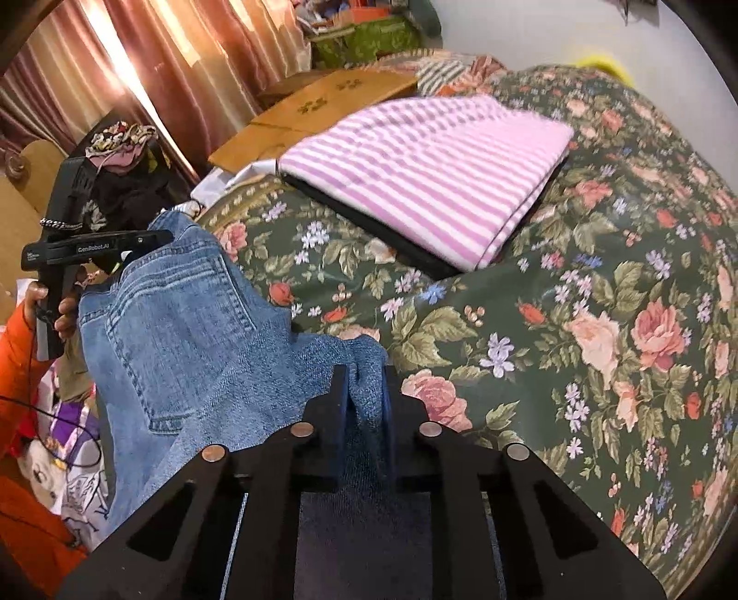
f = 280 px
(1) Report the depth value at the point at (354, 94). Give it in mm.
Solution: 564
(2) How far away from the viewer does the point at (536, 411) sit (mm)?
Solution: 123
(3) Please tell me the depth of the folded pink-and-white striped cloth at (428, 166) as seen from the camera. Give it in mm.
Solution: 234
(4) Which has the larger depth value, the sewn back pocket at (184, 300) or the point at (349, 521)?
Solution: sewn back pocket at (184, 300)
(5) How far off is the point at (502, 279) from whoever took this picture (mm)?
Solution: 179
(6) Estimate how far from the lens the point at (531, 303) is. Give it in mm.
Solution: 175
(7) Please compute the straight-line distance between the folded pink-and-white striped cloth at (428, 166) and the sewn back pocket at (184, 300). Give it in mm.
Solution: 233
